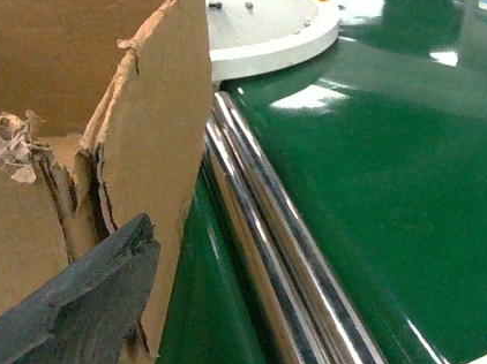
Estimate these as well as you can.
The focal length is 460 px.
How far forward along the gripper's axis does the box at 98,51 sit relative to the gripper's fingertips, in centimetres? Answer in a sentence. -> Depth-wise, along the approach, the box at 98,51 lies in front of the fingers by 36.4 centimetres.
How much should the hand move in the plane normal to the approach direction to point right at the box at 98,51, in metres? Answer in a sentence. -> The in-plane displacement from the gripper axis to the box at 98,51 amounts to 0.227 metres left and 0.097 metres down.
